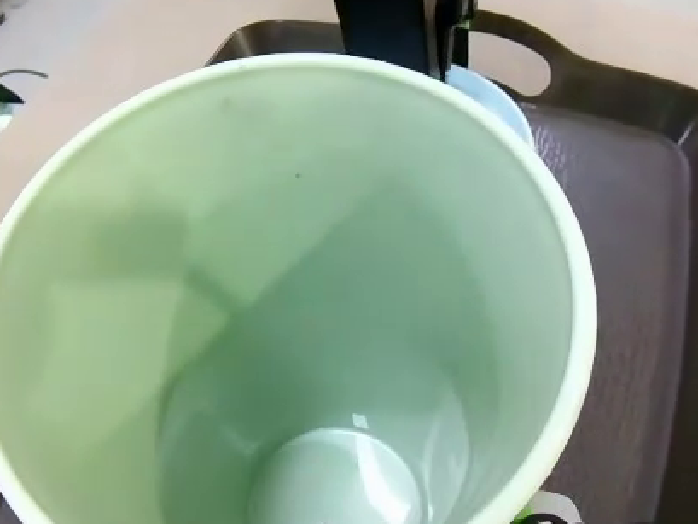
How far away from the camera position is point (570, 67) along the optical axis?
296mm

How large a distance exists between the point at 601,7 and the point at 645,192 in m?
0.16

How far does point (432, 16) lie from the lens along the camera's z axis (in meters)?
0.19

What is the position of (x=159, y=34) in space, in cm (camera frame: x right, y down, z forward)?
(-13.2, -16.1, 40.3)

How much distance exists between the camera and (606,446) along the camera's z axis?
0.21 metres

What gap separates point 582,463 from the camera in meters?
0.21

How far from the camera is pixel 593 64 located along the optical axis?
291mm

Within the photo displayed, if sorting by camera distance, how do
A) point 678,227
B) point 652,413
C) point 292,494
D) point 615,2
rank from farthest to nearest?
point 615,2, point 678,227, point 652,413, point 292,494

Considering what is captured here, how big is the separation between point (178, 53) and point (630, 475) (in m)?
0.36

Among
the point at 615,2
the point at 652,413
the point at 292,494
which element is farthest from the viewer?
the point at 615,2

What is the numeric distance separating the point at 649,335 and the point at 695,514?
0.08 meters

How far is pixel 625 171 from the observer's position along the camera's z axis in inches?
10.82

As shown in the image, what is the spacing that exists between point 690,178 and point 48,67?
223.3 cm

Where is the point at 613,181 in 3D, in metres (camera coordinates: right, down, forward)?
(0.125, -0.037, 0.272)

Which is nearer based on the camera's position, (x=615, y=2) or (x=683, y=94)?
(x=683, y=94)

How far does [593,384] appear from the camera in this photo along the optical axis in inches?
8.70

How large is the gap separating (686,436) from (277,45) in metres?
0.30

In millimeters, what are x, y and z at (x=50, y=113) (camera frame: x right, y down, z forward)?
(-199, -100, 373)

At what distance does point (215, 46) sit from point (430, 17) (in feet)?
0.79

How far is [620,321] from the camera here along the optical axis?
23.4 centimetres

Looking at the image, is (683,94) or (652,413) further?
(683,94)

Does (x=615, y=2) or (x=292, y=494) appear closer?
(x=292, y=494)

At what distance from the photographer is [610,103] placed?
0.959ft
